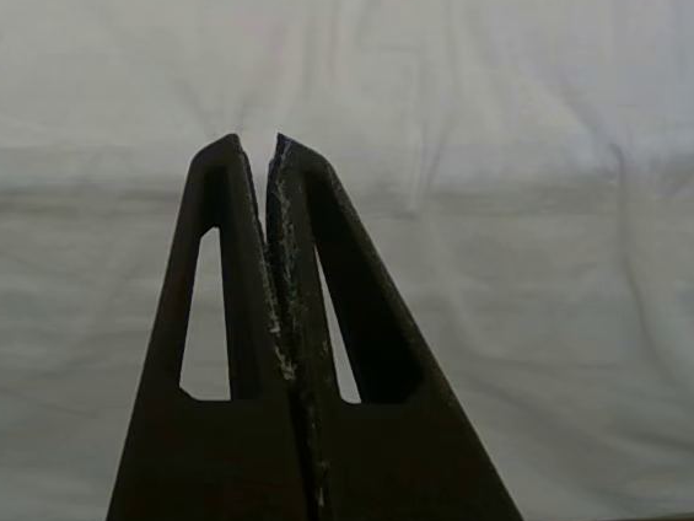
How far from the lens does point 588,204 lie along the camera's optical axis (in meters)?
0.33

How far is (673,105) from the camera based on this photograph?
1.076 ft

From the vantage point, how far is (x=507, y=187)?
31.8 centimetres

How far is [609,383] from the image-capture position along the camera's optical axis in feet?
1.25

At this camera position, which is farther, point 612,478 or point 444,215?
point 612,478

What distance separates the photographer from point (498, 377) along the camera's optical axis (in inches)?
14.64

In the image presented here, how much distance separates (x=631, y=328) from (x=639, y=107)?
9.5cm

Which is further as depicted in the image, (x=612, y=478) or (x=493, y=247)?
(x=612, y=478)

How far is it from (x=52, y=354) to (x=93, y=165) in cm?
9.5

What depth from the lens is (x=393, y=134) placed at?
307 mm

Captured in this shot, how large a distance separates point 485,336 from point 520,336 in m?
0.01

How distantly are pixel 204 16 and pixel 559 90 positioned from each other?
0.469ft

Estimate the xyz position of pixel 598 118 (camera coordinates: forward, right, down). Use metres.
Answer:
(0.322, 0.094, -0.055)

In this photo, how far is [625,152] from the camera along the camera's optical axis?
322 millimetres

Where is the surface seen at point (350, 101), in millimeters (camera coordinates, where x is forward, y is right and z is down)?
(307, 0, -61)

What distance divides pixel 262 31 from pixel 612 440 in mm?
252

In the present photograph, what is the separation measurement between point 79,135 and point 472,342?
7.30 inches

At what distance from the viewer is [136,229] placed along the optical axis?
0.30m

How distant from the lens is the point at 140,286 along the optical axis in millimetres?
316

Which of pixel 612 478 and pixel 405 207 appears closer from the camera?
pixel 405 207

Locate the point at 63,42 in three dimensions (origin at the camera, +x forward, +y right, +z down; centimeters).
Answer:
(29.9, -11.3, -8.7)
